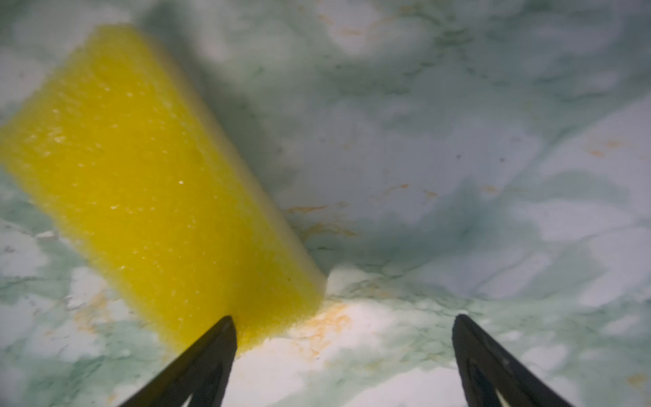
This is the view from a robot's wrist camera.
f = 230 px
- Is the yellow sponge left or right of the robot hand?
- Left.
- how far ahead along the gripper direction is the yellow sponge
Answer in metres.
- 0.021 meters.
